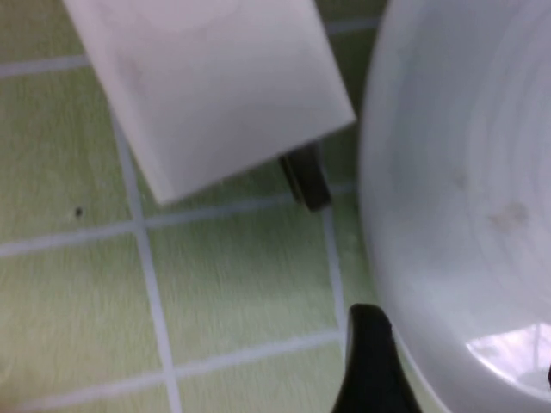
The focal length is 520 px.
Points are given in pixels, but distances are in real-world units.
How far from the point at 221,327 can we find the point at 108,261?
34mm

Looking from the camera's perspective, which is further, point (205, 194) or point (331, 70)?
point (205, 194)

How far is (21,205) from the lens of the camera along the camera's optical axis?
0.415 feet

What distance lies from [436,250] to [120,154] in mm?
88

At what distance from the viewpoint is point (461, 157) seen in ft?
0.472

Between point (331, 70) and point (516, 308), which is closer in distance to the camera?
point (331, 70)

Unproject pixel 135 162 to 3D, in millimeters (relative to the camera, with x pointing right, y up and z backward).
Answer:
(-34, 13, -130)

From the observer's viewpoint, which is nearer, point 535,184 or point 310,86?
point 310,86

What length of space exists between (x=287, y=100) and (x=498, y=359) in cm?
10.2

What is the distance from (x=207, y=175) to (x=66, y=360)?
0.067 m

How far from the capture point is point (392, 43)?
0.134 m

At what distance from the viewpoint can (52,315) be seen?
13.1 centimetres

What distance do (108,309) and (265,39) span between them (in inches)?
3.06

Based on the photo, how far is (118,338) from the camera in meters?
0.134

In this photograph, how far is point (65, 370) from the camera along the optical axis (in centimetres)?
13.3

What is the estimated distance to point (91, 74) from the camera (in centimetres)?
12.6

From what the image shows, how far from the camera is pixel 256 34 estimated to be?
0.103 m

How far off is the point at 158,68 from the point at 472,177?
0.300 ft

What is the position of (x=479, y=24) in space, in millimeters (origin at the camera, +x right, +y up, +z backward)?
(55, 50, -140)

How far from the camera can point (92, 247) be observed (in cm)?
13.1

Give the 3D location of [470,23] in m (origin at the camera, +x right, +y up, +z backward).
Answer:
(0.052, 0.050, -0.139)
